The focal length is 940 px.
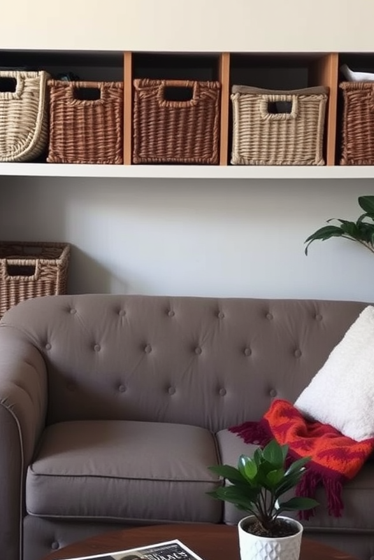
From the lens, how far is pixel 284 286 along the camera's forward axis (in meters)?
3.48

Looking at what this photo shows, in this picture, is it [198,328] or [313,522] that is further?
[198,328]

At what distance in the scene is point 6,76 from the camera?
3051 millimetres

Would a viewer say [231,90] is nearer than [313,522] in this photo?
No

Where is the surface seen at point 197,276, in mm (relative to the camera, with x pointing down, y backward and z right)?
(-13, -3476, 40)

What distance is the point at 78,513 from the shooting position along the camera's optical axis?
8.31 feet

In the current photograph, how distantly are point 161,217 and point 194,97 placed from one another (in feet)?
1.81

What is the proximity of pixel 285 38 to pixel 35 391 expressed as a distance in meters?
1.38

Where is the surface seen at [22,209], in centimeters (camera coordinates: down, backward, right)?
(-26, -347, -61)

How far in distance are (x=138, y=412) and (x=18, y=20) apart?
1330mm

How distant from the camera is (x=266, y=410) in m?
3.07

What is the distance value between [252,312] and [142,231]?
0.57 meters

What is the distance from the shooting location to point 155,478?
2538 millimetres

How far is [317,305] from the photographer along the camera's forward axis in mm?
3184

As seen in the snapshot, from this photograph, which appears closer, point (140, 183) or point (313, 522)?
point (313, 522)

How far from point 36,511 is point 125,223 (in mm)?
1259

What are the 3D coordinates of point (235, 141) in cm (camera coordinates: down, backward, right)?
(-46, -309, 16)

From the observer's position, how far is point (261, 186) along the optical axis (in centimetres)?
344

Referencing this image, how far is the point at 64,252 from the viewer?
10.9 feet

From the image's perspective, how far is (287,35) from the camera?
10.0 feet

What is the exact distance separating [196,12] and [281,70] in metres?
0.54
